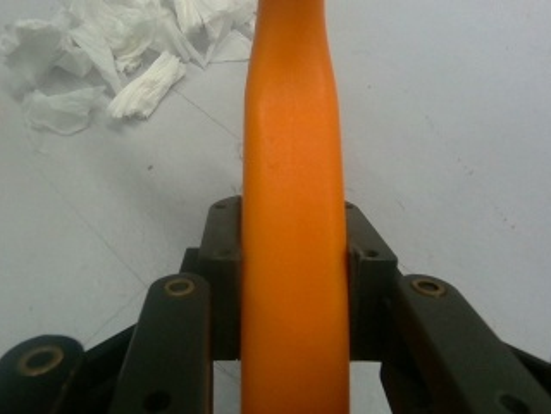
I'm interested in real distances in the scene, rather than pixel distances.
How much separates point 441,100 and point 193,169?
157 mm

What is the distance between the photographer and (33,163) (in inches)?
8.00

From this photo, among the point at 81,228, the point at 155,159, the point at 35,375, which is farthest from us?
the point at 155,159

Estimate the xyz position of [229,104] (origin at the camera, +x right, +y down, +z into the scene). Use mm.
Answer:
(-28, -63, 228)

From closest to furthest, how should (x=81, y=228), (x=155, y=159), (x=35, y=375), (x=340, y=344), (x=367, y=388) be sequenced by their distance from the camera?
(x=35, y=375)
(x=340, y=344)
(x=367, y=388)
(x=81, y=228)
(x=155, y=159)

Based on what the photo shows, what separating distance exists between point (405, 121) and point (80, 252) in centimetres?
19.6

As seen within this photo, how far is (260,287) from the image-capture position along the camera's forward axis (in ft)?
0.257

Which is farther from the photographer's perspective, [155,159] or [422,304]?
[155,159]

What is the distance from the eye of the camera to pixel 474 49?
10.16 inches

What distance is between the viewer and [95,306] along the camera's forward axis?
0.172 meters

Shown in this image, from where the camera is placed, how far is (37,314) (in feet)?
0.552

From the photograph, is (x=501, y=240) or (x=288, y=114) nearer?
(x=288, y=114)

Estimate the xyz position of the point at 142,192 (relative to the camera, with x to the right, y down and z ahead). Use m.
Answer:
(-0.073, -0.008, 0.199)

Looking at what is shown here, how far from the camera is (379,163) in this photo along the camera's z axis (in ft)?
0.706

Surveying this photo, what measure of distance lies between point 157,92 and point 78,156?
0.196ft

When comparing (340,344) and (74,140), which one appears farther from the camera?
(74,140)

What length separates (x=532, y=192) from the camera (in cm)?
21.1

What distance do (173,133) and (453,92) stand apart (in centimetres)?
17.5

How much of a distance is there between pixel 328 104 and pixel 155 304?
0.198 feet

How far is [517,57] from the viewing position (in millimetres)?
256

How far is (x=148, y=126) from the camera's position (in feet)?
0.715

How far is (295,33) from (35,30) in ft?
0.576

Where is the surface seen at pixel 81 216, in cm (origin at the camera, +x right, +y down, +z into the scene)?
(-10.3, 0.5, 19.1)
